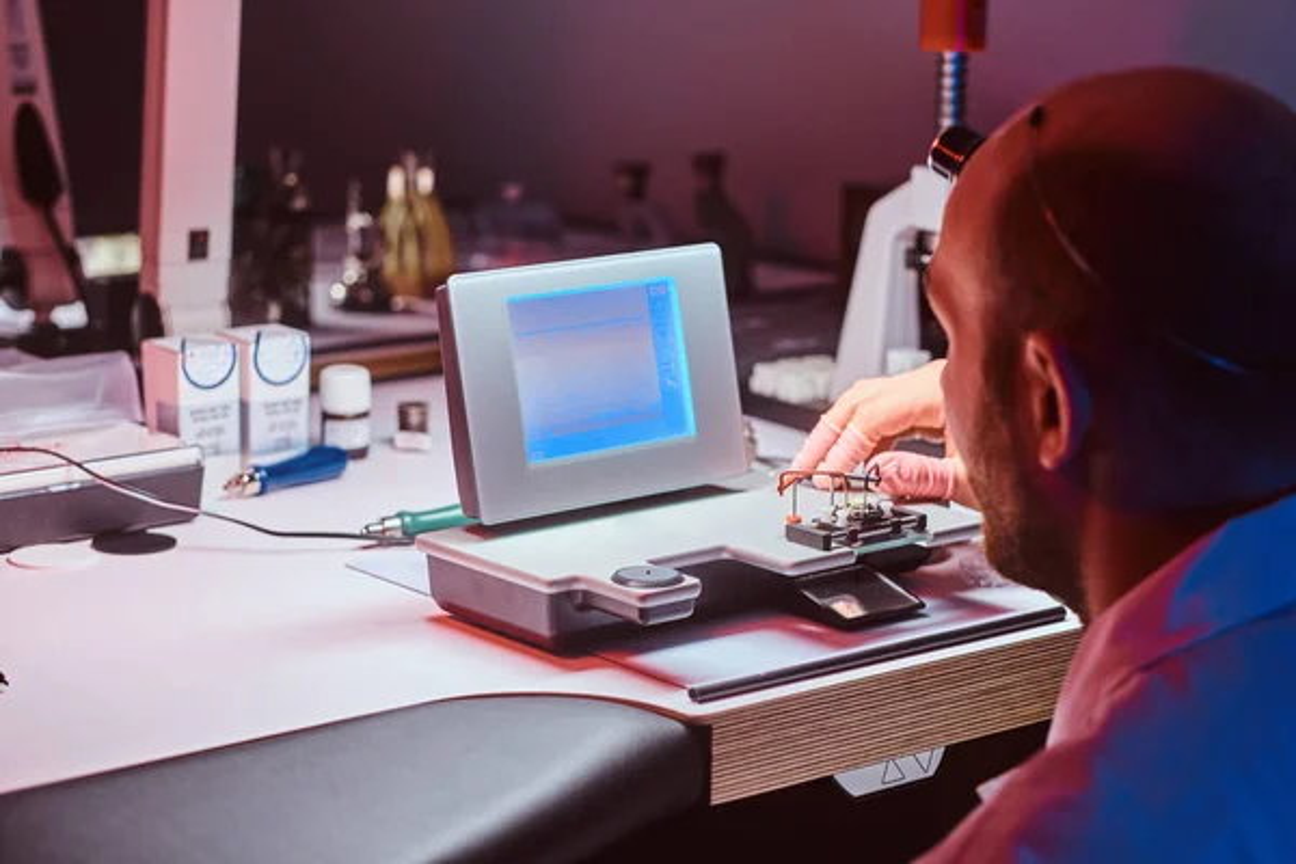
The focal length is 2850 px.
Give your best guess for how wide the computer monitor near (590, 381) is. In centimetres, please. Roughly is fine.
17
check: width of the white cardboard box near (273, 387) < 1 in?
no
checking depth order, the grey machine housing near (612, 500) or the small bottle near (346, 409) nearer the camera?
grey machine housing
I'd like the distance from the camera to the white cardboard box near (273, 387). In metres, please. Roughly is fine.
1.97
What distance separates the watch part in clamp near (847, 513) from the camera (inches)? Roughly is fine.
66
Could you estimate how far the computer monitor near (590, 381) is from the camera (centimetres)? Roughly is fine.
171
